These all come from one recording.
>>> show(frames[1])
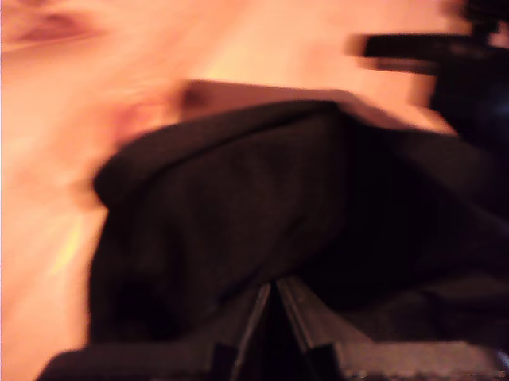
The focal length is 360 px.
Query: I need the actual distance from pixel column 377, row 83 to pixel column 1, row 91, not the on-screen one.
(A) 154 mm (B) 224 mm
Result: B
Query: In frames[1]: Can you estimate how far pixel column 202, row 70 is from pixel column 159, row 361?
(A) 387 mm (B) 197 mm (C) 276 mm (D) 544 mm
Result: B
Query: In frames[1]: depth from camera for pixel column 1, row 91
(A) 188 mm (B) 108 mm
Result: A
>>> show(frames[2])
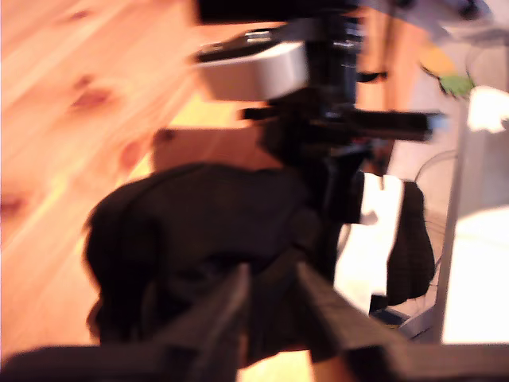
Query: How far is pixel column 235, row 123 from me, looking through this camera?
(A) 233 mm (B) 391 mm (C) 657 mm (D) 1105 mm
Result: B
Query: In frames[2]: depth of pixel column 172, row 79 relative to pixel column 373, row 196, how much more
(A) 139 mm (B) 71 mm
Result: A
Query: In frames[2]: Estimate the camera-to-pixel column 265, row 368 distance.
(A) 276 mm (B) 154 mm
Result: A
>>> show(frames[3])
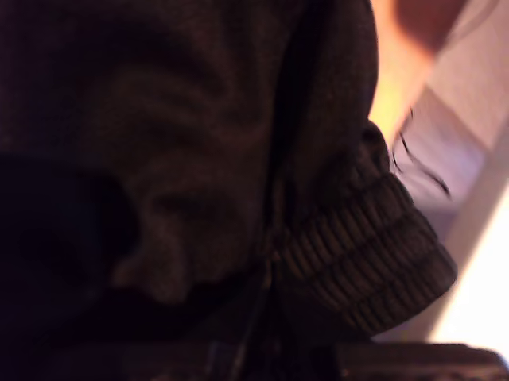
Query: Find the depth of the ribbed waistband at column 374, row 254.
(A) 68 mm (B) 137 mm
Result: B
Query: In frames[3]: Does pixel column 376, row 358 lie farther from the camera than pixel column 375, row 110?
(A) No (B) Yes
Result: A
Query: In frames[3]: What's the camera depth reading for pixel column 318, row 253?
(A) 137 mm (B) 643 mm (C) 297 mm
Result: A
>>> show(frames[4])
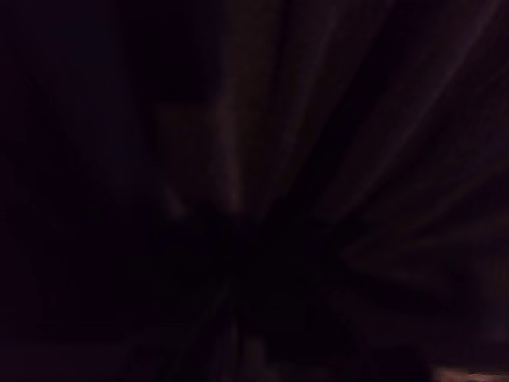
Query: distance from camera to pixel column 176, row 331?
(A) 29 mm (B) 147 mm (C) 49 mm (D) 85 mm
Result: D
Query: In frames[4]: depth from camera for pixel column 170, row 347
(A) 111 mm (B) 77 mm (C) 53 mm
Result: B
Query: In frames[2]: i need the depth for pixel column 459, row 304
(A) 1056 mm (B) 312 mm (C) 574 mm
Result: B
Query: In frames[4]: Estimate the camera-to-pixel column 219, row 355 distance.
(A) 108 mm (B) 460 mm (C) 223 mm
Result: A
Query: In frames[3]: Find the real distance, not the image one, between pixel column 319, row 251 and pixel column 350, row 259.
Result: 12 mm
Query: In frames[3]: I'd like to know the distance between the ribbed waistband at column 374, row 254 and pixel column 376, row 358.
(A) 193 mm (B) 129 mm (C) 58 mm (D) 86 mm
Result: D
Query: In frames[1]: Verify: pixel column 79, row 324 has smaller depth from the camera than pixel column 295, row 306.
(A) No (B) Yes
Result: A
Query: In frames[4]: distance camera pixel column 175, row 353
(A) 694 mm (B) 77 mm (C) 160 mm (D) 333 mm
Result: B
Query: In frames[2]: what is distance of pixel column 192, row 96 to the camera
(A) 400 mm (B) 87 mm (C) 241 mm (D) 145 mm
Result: A
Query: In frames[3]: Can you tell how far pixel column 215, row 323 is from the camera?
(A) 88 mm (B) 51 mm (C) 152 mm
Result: A
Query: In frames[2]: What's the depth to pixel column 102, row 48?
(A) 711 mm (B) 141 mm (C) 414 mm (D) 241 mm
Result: C
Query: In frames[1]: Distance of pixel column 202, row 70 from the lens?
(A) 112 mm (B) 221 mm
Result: B
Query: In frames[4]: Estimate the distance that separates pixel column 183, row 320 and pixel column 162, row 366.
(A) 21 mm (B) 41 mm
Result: A
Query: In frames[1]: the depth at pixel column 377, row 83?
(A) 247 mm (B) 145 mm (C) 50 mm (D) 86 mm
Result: A
